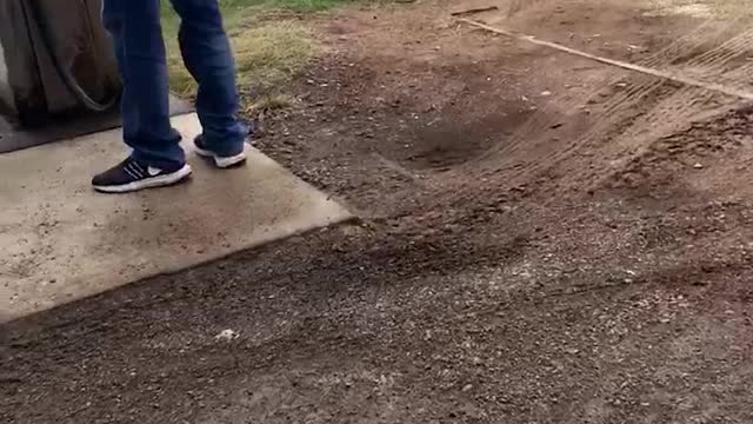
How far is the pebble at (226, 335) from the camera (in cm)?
265.4
